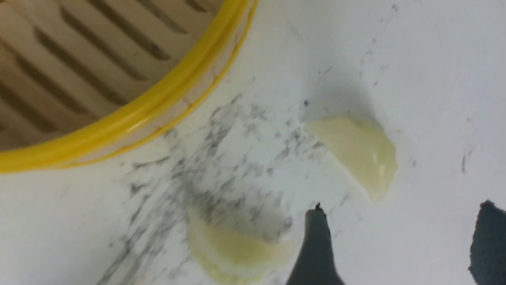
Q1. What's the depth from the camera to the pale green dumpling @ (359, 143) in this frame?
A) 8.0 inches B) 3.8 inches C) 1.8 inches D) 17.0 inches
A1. A)

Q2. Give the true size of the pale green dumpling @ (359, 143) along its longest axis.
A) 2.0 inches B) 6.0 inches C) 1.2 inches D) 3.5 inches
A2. A)

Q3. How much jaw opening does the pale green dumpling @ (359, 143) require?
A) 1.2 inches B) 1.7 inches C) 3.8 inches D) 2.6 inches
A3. A)

